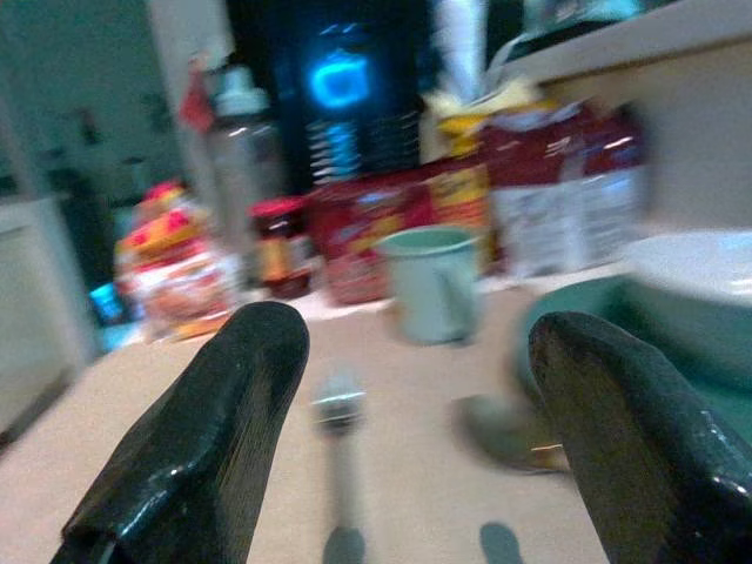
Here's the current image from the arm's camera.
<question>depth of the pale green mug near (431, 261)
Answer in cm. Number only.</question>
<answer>35.7</answer>
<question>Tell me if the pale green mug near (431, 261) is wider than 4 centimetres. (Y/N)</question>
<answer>Y</answer>
